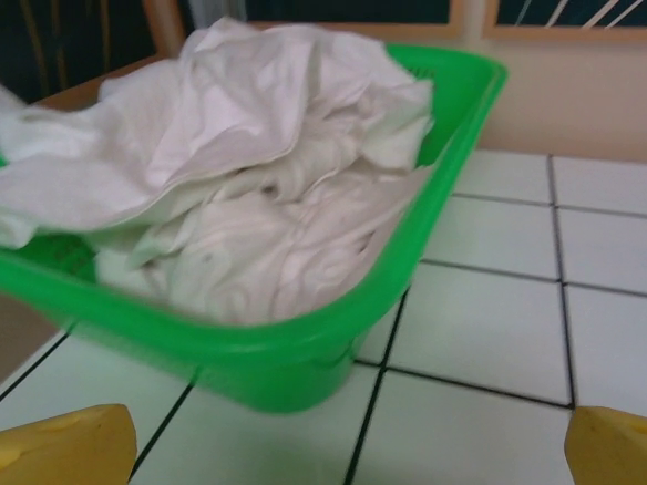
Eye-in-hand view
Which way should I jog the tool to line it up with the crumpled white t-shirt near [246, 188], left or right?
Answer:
Left
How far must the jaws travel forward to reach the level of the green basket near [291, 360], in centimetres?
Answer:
4.4 centimetres
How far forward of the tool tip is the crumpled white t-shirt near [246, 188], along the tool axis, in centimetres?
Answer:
19.0 centimetres
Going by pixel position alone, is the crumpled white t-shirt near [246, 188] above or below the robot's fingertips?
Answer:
Above
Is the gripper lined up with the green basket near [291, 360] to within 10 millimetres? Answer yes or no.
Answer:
No
